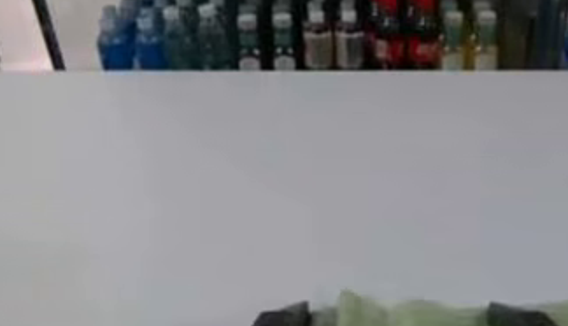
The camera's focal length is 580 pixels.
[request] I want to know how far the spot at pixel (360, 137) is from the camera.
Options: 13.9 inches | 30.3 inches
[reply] 13.9 inches
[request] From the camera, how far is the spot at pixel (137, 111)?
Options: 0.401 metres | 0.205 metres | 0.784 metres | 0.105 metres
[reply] 0.401 metres
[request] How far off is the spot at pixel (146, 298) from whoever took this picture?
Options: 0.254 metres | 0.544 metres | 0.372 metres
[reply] 0.254 metres
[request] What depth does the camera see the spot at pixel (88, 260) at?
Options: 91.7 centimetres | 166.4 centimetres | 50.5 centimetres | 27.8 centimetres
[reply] 27.8 centimetres
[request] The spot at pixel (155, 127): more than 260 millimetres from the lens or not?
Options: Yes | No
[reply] Yes
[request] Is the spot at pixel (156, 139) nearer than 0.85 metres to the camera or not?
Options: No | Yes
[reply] Yes
